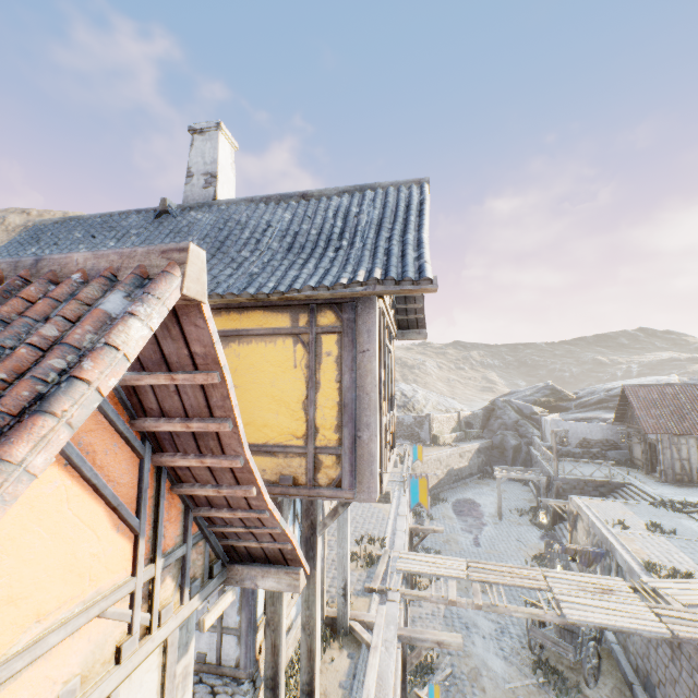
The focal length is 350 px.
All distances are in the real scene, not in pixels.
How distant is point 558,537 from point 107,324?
2648 cm

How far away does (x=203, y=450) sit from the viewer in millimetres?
2979

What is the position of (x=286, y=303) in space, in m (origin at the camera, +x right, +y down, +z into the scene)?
(-0.99, -0.71, 5.50)

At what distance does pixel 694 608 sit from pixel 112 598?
12.9 m

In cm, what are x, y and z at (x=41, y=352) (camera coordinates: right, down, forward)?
(-146, 2, 166)

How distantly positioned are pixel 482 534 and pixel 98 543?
2378 centimetres

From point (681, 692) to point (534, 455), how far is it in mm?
24407

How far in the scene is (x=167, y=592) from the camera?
3.24m

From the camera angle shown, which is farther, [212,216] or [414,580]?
[414,580]

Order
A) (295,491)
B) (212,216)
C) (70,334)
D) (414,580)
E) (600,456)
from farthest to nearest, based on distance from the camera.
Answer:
1. (600,456)
2. (414,580)
3. (212,216)
4. (295,491)
5. (70,334)

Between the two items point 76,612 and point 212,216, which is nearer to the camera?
point 76,612

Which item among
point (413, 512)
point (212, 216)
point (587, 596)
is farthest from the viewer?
point (413, 512)

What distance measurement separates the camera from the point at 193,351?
2.42 meters

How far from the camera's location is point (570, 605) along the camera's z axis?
8602 mm

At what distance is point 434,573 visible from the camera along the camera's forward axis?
10133mm

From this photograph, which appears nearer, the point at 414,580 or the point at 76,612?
the point at 76,612

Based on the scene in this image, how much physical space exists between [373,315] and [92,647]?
4.45 m

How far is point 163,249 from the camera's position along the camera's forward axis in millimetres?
2086

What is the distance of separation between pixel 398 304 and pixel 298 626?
7282 millimetres

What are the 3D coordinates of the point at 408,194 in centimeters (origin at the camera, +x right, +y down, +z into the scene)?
(123, -318, 720)

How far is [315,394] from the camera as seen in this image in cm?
529

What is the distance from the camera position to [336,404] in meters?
5.22

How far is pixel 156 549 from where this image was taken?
10.0 feet
